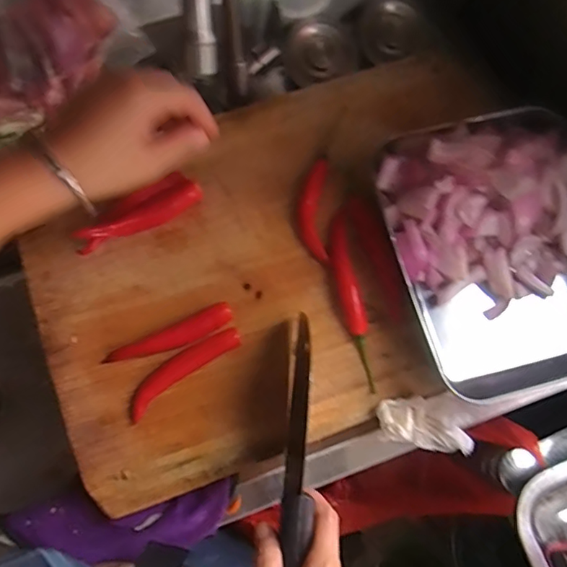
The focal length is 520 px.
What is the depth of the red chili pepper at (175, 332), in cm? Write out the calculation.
Opposite edges: (104, 362), (228, 305)
Actual span ≈ 12.1 cm
Apparent span = √((228 − 104)² + (362 − 305)²) = 136 px
Depth = focal length × actual span / apparent span = 520 × 12.1 / 136 = 46.3 cm
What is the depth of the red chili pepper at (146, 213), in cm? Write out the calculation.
Opposite edges: (78, 251), (201, 192)
Actual span ≈ 12.5 cm
Apparent span = √((201 − 78)² + (251 − 192)²) = 136 px
Depth = focal length × actual span / apparent span = 520 × 12.5 / 136 = 47.8 cm
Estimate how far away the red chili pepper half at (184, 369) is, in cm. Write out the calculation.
Opposite edges: (130, 408), (235, 328)
Actual span ≈ 11.6 cm
Apparent span = √((235 − 130)² + (408 − 328)²) = 132 px
Depth = focal length × actual span / apparent span = 520 × 11.6 / 132 = 45.7 cm
